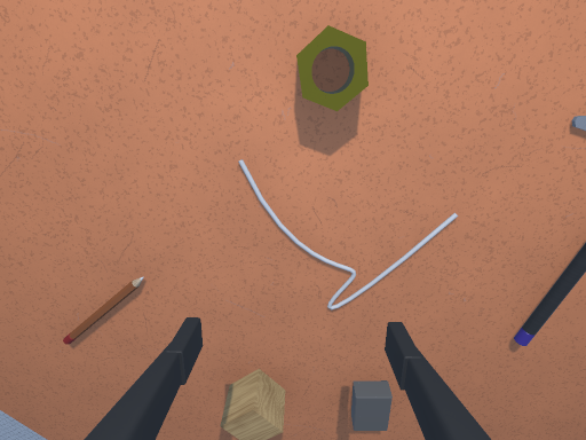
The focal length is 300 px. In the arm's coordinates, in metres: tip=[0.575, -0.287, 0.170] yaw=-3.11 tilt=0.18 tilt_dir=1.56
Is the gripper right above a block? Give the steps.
Block: at (254, 408)
Spot straight below the gripper: (296, 243)
Error right in the image ≈ -0.036 m
Error up in the image ≈ -0.152 m
Image right, in the arm's axes = (cos(yaw), sin(yaw)) = (cos(-3.11), sin(-3.11)) = (-1.000, -0.032)
Image up, in the arm's axes = (-sin(yaw), cos(yaw)) = (0.032, -1.000)
Move = error right * image right + error up * image up = -0.036 * (-1.000, -0.032) + (-0.152) * (0.032, -1.000) = (0.031, 0.153) m
Goal = tip + move = (0.575, -0.287) + (0.031, 0.153) = (0.606, -0.134) m
Distance to move = sqrt(0.031^2 + 0.153^2) = 0.156 m
Lined up (within 0.02 m)? 0.156 >= 0.02, so no
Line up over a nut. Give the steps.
Nut: at (357, 68)
Spot straight below the gripper: (296, 243)
Error right in the image ≈ 0.033 m
Error up in the image ≈ 0.127 m
Image right, in the arm's axes = (cos(yaw), sin(yaw)) = (cos(-3.11), sin(-3.11)) = (-1.000, -0.032)
Image up, in the arm's axes = (-sin(yaw), cos(yaw)) = (0.032, -1.000)
Move = error right * image right + error up * image up = 0.033 * (-1.000, -0.032) + 0.127 * (0.032, -1.000) = (-0.029, -0.128) m
Goal = tip + move = (0.575, -0.287) + (-0.029, -0.128) = (0.546, -0.415) m
Distance to move = sqrt((-0.029)^2 + (-0.128)^2) = 0.131 m
Lined up to begin with (within 0.02 m)? 0.131 >= 0.02, so no
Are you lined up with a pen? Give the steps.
Pen: at (553, 298)
Spot straight below the gripper: (296, 243)
Error right in the image ≈ 0.215 m
Error up in the image ≈ -0.043 m
Image right, in the arm's axes = (cos(yaw), sin(yaw)) = (cos(-3.11), sin(-3.11)) = (-1.000, -0.032)
Image up, in the arm's axes = (-sin(yaw), cos(yaw)) = (0.032, -1.000)
Move = error right * image right + error up * image up = 0.215 * (-1.000, -0.032) + (-0.043) * (0.032, -1.000) = (-0.216, 0.036) m
Goal = tip + move = (0.575, -0.287) + (-0.216, 0.036) = (0.359, -0.251) m
Distance to move = sqrt((-0.216)^2 + 0.036^2) = 0.219 m
Lined up (within 0.02 m)? 0.219 >= 0.02, so no
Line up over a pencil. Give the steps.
Pencil: at (103, 311)
Spot straight below the gripper: (296, 243)
Error right in the image ≈ -0.173 m
Error up in the image ≈ -0.071 m
Image right, in the arm's axes = (cos(yaw), sin(yaw)) = (cos(-3.11), sin(-3.11)) = (-1.000, -0.032)
Image up, in the arm's axes = (-sin(yaw), cos(yaw)) = (0.032, -1.000)
Move = error right * image right + error up * image up = -0.173 * (-1.000, -0.032) + (-0.071) * (0.032, -1.000) = (0.171, 0.077) m
Goal = tip + move = (0.575, -0.287) + (0.171, 0.077) = (0.746, -0.210) m
Distance to move = sqrt(0.171^2 + 0.077^2) = 0.188 m
Lined up to begin with (within 0.02 m)? 0.188 >= 0.02, so no
